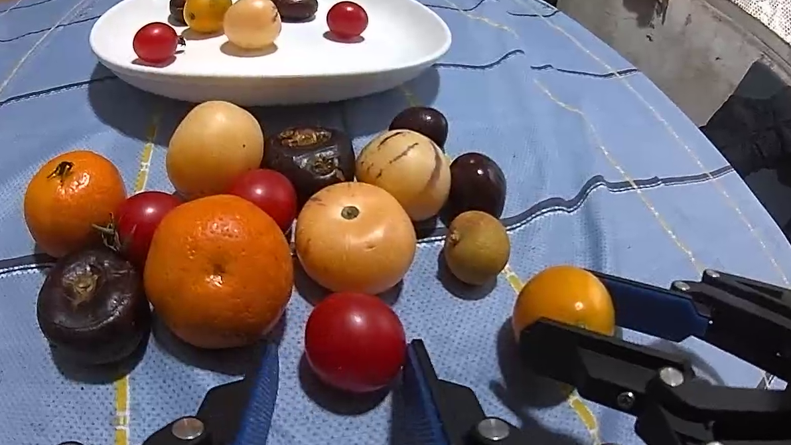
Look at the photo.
Prompt: Return the name of the smaller real object: the orange near [217, 277] or the red tomato near [354, 337].
Response: red tomato

Prompt: Which horizontal direction does the orange near [217, 277] take toward the red tomato near [354, 337] in this image, right or left?
Response: right

Prompt: In comparison with the dark brown fruit near [92, 310], is the orange near [217, 277] positioned left or right in the photo?
Response: right

